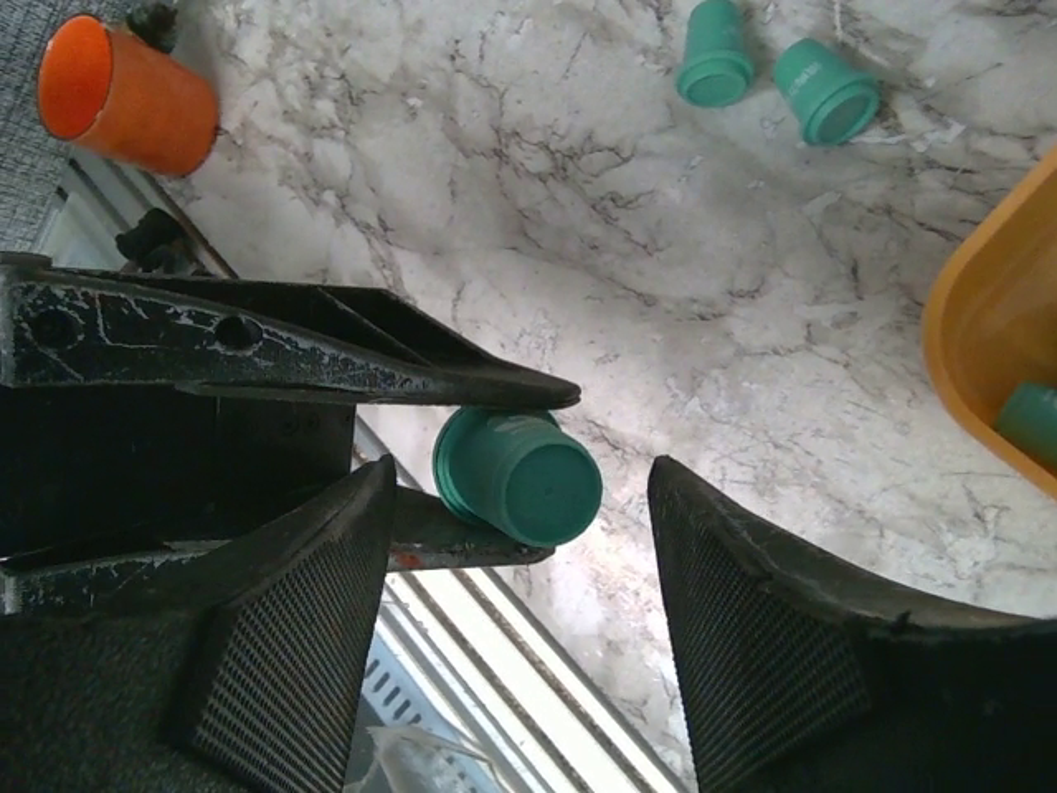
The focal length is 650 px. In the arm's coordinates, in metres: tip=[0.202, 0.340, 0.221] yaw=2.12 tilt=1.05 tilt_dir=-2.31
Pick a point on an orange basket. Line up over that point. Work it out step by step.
Orange basket: at (993, 301)
Going straight down, the gripper lands at: (507, 478)
Gap right in the image ≈ 0.130 m
Gap up in the image ≈ 0.072 m
Image right, in the arm's axes = (cos(yaw), sin(yaw)) = (cos(2.12), sin(2.12)) = (-0.522, 0.853)
Image up, in the arm's axes = (-sin(yaw), cos(yaw)) = (-0.853, -0.522)
Move = gap right · image right + gap up · image up = 0.130 · (-0.522, 0.853) + 0.072 · (-0.853, -0.522) = (-0.129, 0.073) m
Target = tip + move = (0.202, 0.340) + (-0.129, 0.073) = (0.073, 0.413) m
Length of the move = √((-0.129)² + 0.073²) = 0.148 m
Already lined up (within 0.02 m)? 0.148 ≥ 0.02, so no
